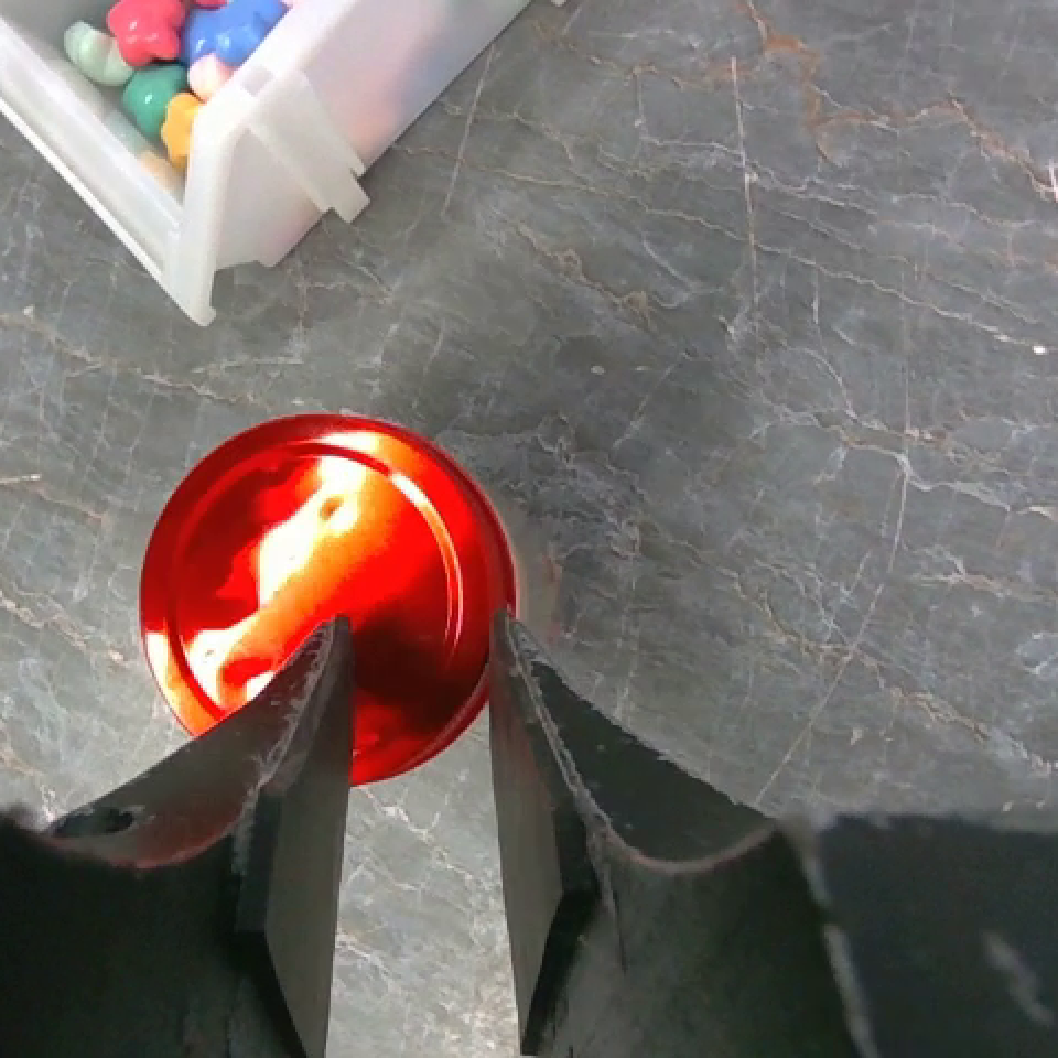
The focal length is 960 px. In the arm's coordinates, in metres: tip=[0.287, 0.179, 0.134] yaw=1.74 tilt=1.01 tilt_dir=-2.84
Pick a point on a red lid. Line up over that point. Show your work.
Red lid: at (322, 523)
Spot straight below the gripper: (423, 639)
Gap right in the picture ≈ -0.017 m
Gap up in the picture ≈ 0.019 m
Picture right, in the arm's axes = (cos(yaw), sin(yaw)) = (cos(1.74), sin(1.74)) = (-0.168, 0.986)
Picture up, in the arm's axes = (-sin(yaw), cos(yaw)) = (-0.986, -0.168)
Move = gap right × picture right + gap up × picture up = -0.017 × (-0.168, 0.986) + 0.019 × (-0.986, -0.168) = (-0.016, -0.020) m
Goal = tip + move = (0.287, 0.179) + (-0.016, -0.020) = (0.271, 0.159) m
Length of the move = √((-0.016)² + (-0.020)²) = 0.026 m
Lined up to begin with (within 0.02 m)? 0.026 ≥ 0.02, so no
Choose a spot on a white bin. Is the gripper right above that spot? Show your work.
White bin: at (355, 65)
Spot straight below the gripper: (423, 639)
Gap right in the picture ≈ -0.032 m
Gap up in the picture ≈ 0.143 m
Picture right, in the arm's axes = (cos(yaw), sin(yaw)) = (cos(1.74), sin(1.74)) = (-0.168, 0.986)
Picture up, in the arm's axes = (-sin(yaw), cos(yaw)) = (-0.986, -0.168)
Move = gap right × picture right + gap up × picture up = -0.032 × (-0.168, 0.986) + 0.143 × (-0.986, -0.168) = (-0.136, -0.056) m
Goal = tip + move = (0.287, 0.179) + (-0.136, -0.056) = (0.151, 0.123) m
Length of the move = √((-0.136)² + (-0.056)²) = 0.147 m
Lined up (within 0.02 m)? 0.147 ≥ 0.02, so no
